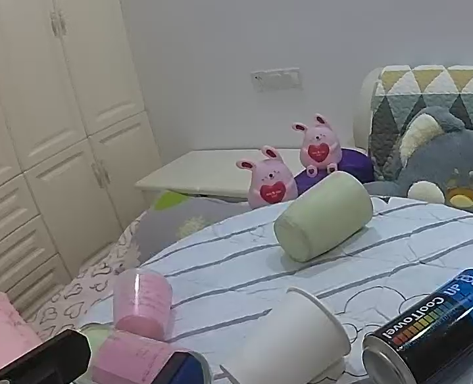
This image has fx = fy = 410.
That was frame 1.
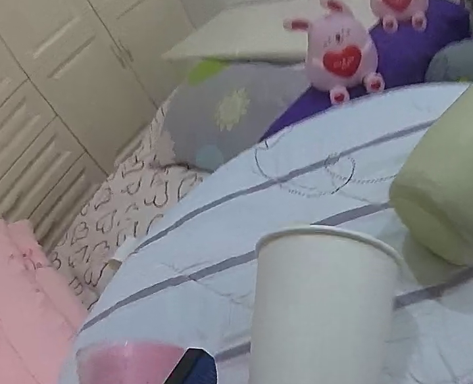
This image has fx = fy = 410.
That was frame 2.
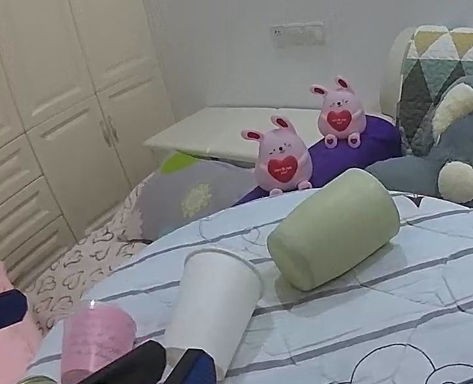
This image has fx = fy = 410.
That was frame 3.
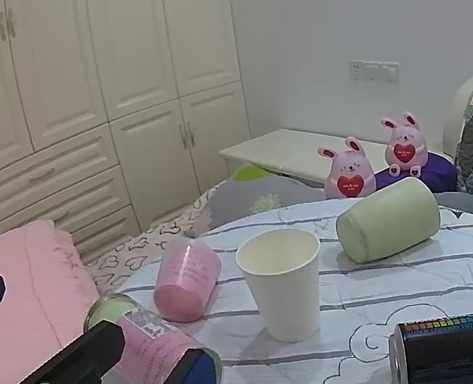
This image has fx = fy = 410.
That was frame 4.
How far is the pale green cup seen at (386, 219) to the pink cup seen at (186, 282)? 0.22 meters
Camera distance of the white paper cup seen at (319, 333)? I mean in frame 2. 0.15 meters
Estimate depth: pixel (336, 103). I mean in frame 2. 0.59 meters
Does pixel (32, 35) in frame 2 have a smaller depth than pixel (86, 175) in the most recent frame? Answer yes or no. yes
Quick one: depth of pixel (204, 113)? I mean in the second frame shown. 1.13 meters
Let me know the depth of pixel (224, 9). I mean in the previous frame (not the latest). 1.59 meters
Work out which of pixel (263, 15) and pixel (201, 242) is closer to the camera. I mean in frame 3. pixel (201, 242)
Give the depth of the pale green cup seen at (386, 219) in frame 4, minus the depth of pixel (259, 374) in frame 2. 0.25 meters
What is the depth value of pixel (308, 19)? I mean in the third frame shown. 1.34 meters
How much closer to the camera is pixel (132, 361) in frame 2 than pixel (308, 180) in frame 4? 1.24 meters
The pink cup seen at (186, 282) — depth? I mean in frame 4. 0.40 meters
